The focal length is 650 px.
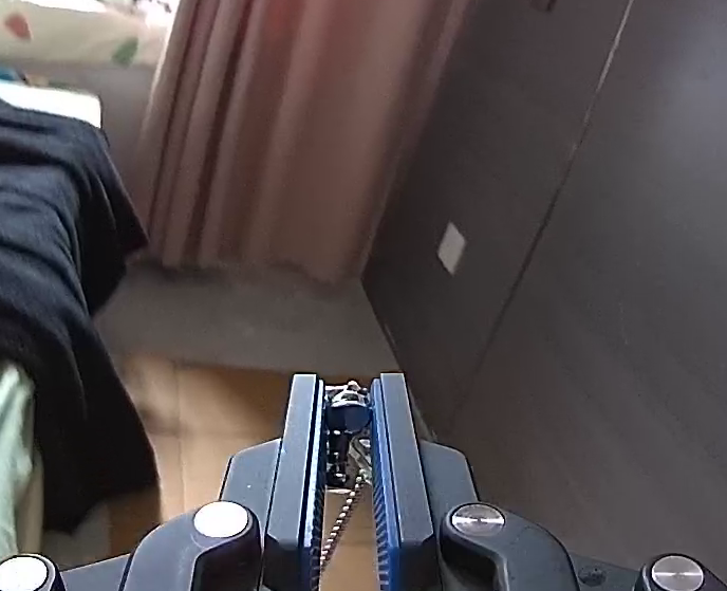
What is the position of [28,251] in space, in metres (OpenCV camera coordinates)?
(-0.441, -0.050, 0.776)

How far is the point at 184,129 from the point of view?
4.810 feet

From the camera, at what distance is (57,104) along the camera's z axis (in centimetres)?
124.2

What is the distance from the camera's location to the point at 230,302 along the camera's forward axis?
1.677 meters

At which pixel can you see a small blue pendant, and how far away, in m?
(345, 421), 0.123 m

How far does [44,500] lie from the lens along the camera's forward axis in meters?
0.845

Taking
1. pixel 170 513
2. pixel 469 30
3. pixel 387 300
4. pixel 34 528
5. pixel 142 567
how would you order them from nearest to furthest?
pixel 142 567 < pixel 34 528 < pixel 170 513 < pixel 469 30 < pixel 387 300

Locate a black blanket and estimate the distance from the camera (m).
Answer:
[1,220], 0.812 m

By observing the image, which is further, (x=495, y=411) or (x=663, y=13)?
(x=495, y=411)

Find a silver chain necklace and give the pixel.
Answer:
(341, 521)

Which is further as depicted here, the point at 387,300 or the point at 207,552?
the point at 387,300

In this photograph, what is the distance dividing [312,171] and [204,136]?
305 millimetres

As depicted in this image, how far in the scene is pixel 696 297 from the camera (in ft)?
2.695

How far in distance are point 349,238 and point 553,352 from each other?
2.638 feet

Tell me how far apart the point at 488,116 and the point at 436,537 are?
1399mm

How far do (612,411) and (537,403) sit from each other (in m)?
0.196

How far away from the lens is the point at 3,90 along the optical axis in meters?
1.220

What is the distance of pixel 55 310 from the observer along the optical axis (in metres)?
0.732

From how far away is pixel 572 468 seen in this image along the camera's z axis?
1.013 meters

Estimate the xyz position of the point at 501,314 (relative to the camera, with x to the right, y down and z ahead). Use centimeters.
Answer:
(27.1, 4.0, 126.5)
